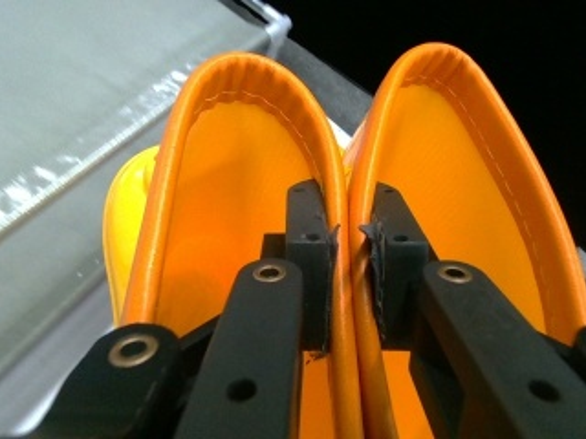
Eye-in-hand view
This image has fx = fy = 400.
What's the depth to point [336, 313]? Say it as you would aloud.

Nine centimetres.

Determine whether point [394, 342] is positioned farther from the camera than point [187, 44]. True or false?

False.

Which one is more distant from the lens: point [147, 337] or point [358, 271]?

Point [358, 271].

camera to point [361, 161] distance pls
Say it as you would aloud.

Eleven centimetres.

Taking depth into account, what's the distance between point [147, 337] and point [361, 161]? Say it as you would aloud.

Seven centimetres.

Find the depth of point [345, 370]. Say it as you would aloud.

Eight centimetres.

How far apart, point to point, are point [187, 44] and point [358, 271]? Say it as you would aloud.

Thirty-two centimetres.

